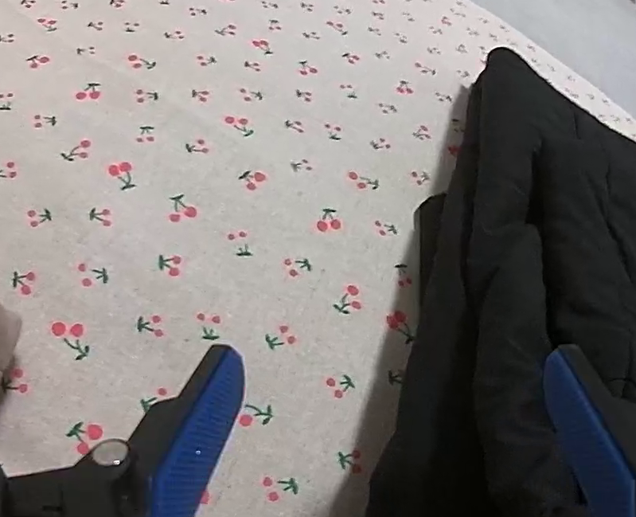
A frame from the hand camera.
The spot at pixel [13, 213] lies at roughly 21.9 centimetres from the camera.
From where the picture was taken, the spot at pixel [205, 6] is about 35.9 centimetres away.
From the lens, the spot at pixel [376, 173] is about 32.2 centimetres away.
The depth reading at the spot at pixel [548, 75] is 51.1 centimetres.
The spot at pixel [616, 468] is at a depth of 6.7 centimetres.
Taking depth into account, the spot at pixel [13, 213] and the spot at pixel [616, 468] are 26.4 centimetres apart.
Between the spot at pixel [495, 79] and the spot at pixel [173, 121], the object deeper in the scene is the spot at pixel [495, 79].
